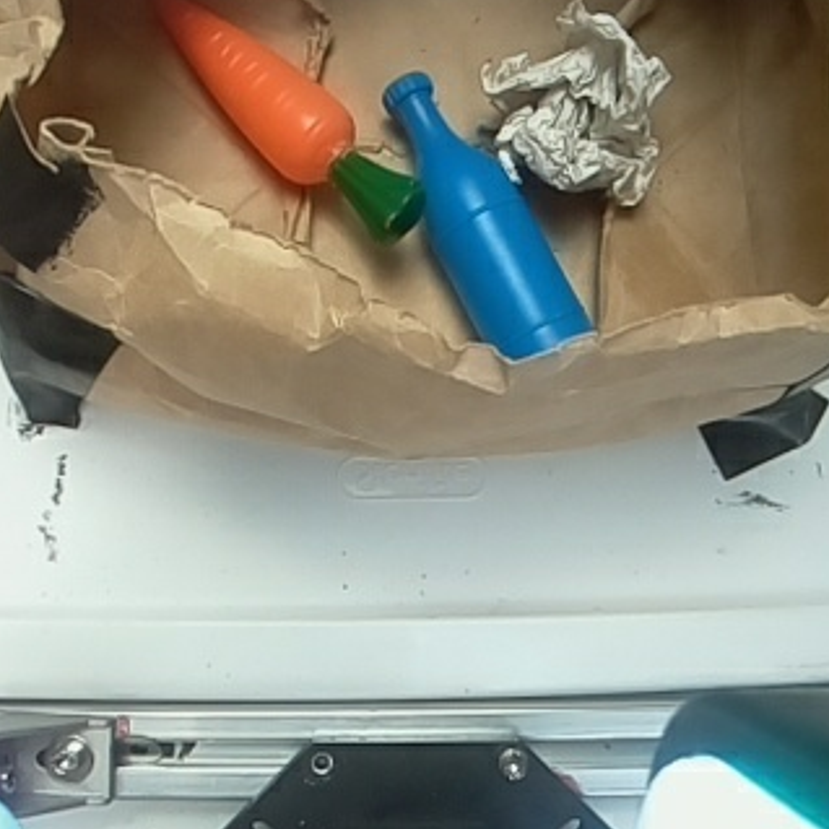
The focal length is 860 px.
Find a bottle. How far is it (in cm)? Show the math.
Pixel: (484, 224)
Endpoints: (430, 241), (519, 192)
Size in pixels = sqrt((519 - 430)**2 + (241 - 192)**2) = 102 px
Physical size ~ 3.1 cm
Depth = focal length * physical size / size in pixels = 860 * 3.1 / 102 = 26.1 cm
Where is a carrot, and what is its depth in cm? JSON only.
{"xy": [255, 84], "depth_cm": 27.1}
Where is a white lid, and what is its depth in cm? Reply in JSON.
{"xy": [424, 552], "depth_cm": 28.1}
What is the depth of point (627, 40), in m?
0.241
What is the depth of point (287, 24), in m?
0.291
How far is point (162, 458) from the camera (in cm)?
28.6
